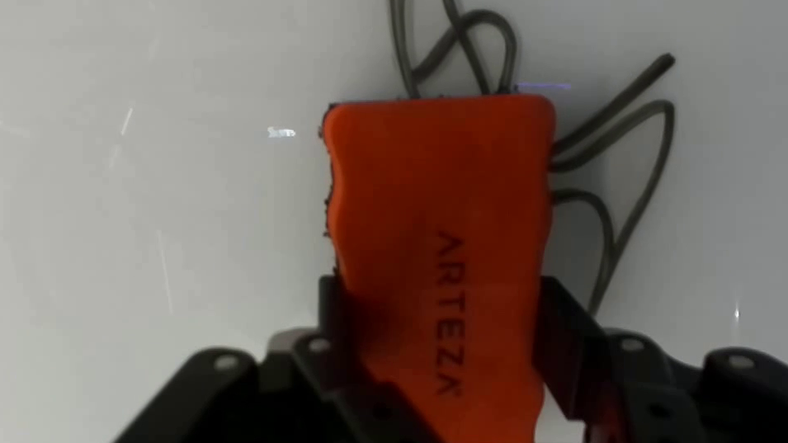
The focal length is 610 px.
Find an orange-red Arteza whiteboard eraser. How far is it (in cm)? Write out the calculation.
Pixel: (419, 252)
Edges: (339, 271), (540, 271)
Size in the image = 540 - 339 = 201 px
Real size ≈ 4.9 cm
Depth = focal length × real size / size in the image = 610 × 4.9 / 201 = 14.9 cm
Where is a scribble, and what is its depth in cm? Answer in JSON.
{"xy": [609, 255], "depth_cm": 17.8}
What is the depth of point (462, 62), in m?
0.161
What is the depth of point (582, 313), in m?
0.140
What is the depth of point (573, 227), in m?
0.176
